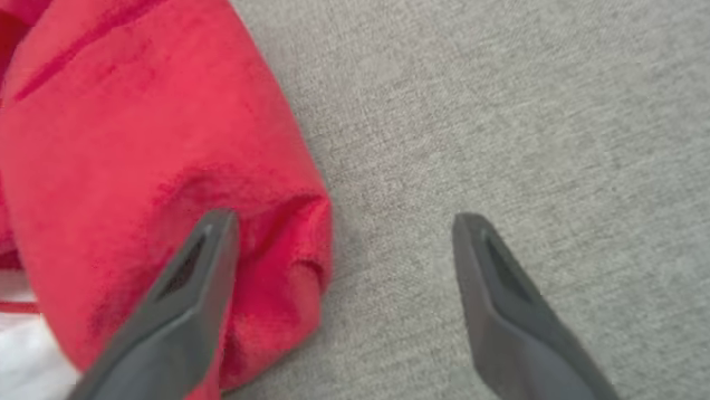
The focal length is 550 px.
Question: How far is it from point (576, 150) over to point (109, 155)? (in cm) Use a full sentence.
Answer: Taking depth into account, point (576, 150) and point (109, 155) are 10.9 cm apart.

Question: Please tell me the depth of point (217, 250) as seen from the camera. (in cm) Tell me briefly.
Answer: The image puts point (217, 250) at a depth of 9.4 cm.

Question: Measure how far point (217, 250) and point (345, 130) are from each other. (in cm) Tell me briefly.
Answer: The Euclidean distance from point (217, 250) to point (345, 130) measures 7.4 cm.

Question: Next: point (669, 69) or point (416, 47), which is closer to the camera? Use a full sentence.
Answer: Between point (669, 69) and point (416, 47), the one closer to the camera is point (669, 69).

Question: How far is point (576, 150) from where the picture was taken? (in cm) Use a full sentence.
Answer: Seen from the camera, point (576, 150) lies at a depth of 13.7 cm.

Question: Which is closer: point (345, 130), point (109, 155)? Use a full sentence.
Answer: Between point (345, 130) and point (109, 155), the one that comes first in depth is point (109, 155).

